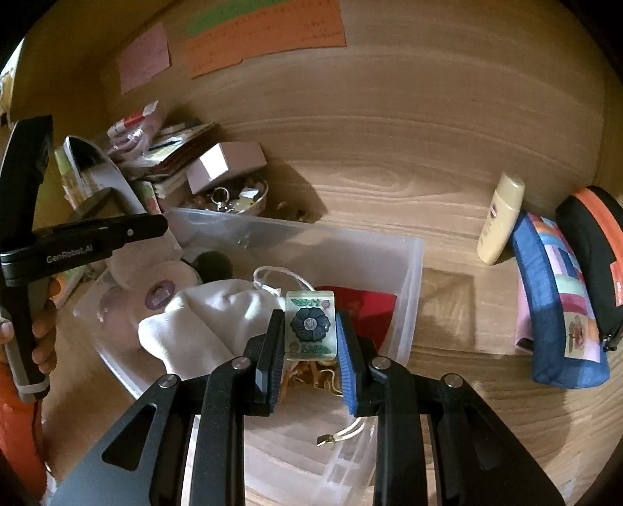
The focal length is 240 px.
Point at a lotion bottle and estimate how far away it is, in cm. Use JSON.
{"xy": [507, 201], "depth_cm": 16.5}
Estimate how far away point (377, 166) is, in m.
0.246
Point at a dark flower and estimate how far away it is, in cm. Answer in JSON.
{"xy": [310, 324], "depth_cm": 11.6}
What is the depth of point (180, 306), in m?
0.105
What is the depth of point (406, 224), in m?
0.278
